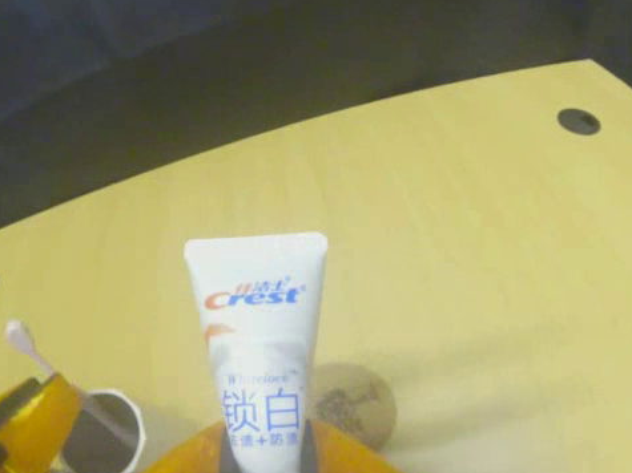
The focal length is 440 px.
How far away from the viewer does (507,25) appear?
49.3 centimetres

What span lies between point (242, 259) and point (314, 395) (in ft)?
0.81

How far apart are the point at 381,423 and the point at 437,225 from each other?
22.1cm

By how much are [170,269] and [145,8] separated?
0.37 metres

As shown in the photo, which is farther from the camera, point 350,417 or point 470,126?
point 470,126

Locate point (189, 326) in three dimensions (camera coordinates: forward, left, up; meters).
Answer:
(0.397, 0.123, -0.100)

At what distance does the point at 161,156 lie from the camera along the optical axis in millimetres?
609

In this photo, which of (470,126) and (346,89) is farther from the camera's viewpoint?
(346,89)

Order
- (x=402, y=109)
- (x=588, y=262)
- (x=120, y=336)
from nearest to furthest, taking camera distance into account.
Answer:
(x=588, y=262)
(x=120, y=336)
(x=402, y=109)

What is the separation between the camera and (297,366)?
0.376 feet

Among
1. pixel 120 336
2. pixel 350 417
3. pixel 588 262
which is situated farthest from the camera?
pixel 120 336

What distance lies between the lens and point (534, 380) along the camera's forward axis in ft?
0.94

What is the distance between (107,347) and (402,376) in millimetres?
300

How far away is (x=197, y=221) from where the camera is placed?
0.51m

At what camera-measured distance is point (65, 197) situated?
0.64 m

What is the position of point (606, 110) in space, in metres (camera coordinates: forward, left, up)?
(0.466, -0.404, 0.195)

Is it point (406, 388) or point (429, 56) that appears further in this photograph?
point (429, 56)

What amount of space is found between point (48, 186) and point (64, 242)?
150 mm

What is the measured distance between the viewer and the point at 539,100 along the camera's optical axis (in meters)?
0.51

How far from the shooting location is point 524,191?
41.4 centimetres

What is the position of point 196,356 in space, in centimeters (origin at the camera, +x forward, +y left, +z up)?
(37.1, 10.9, -12.7)

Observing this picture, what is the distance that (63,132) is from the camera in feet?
1.78

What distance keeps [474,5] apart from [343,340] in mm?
501
